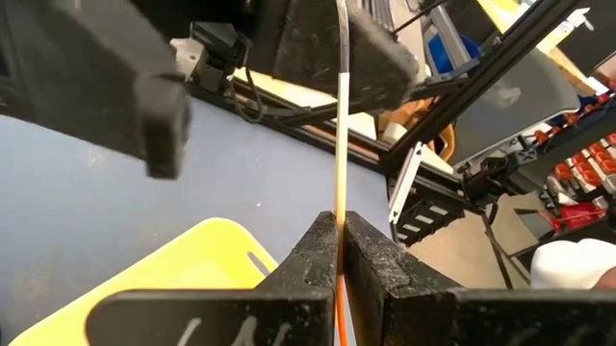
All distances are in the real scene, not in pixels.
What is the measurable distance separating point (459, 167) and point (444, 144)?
0.108m

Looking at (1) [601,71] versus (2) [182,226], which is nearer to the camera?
(2) [182,226]

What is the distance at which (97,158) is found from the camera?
0.371m

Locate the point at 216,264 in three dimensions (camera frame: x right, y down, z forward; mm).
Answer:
(-106, 98, 348)

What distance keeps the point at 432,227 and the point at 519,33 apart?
451 millimetres

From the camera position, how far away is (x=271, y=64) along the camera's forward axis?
0.398ft

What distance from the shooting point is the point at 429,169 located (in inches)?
26.93

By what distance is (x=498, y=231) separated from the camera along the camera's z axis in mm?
2404

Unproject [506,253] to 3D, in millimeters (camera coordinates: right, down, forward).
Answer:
(1436, 561, 2265)

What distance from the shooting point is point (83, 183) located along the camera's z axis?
34.7cm

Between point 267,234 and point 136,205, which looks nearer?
point 136,205

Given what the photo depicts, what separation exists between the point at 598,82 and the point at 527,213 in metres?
1.139

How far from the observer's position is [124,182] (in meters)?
0.371

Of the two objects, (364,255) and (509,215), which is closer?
(364,255)

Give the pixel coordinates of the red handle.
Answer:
(339,322)

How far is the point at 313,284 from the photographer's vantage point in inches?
2.41

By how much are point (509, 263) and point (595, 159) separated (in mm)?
1756

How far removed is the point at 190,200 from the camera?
398mm
